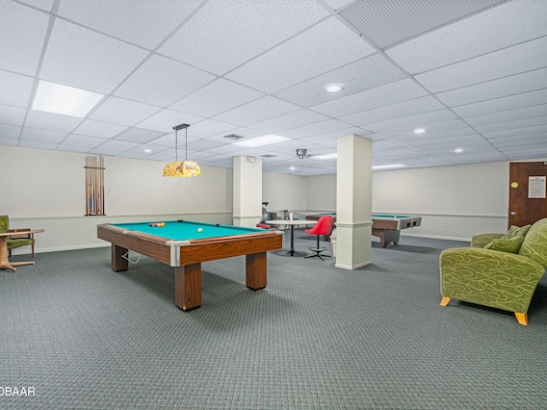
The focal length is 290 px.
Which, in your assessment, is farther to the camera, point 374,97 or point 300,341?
point 374,97

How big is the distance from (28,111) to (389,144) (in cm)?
588

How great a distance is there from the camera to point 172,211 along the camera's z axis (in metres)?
8.71

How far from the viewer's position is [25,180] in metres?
6.20

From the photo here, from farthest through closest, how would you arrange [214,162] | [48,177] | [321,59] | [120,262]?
1. [214,162]
2. [48,177]
3. [120,262]
4. [321,59]

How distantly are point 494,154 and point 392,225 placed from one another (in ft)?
9.43

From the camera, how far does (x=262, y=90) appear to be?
3.07m

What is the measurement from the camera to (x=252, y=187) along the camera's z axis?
24.4ft

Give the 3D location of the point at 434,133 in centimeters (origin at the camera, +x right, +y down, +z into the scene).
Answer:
(268, -119, 492)

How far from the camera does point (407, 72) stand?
265 centimetres

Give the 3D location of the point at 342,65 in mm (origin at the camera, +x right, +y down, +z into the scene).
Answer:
(586, -1188, 2509)

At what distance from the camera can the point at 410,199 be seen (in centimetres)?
979

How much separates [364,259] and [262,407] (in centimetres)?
412

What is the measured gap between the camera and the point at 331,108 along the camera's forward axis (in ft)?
11.9

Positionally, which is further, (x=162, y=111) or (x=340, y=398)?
(x=162, y=111)

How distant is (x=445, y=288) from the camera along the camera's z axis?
3.35 meters

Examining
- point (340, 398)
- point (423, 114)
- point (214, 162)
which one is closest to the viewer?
point (340, 398)

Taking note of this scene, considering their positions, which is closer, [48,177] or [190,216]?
[48,177]

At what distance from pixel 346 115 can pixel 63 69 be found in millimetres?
3160

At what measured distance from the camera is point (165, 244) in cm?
294

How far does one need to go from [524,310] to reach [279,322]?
2.37m

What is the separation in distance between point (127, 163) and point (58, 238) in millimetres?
2417

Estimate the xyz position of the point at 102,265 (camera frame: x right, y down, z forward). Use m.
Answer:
(-3.14, 1.10, 5.29)
